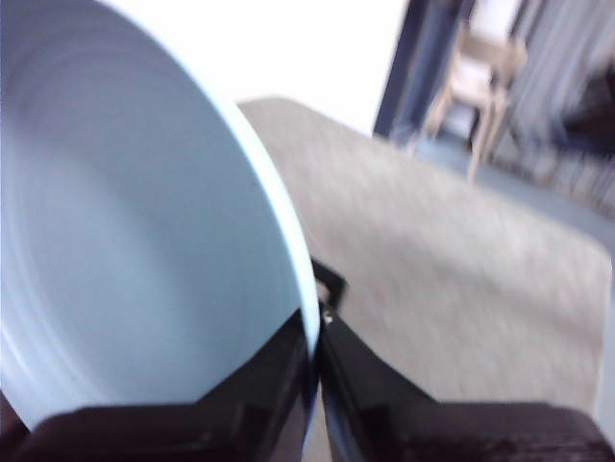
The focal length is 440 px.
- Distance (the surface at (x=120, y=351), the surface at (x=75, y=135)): 89 mm
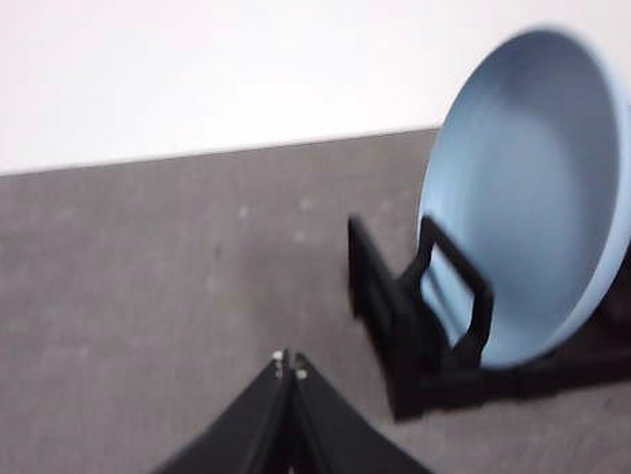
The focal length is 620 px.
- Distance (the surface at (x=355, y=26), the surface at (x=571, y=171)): 468 mm
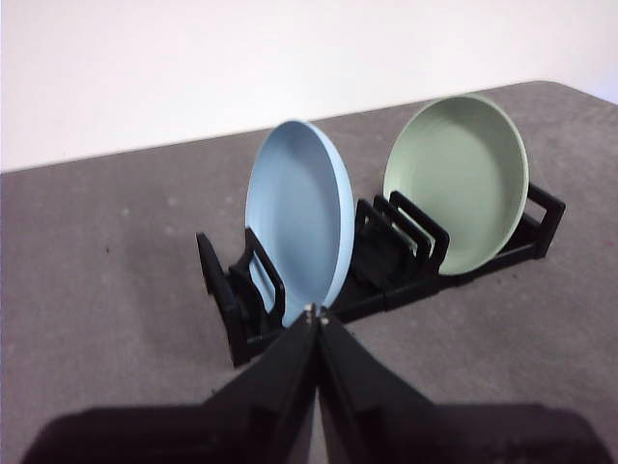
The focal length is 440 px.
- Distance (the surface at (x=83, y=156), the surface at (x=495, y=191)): 649 mm
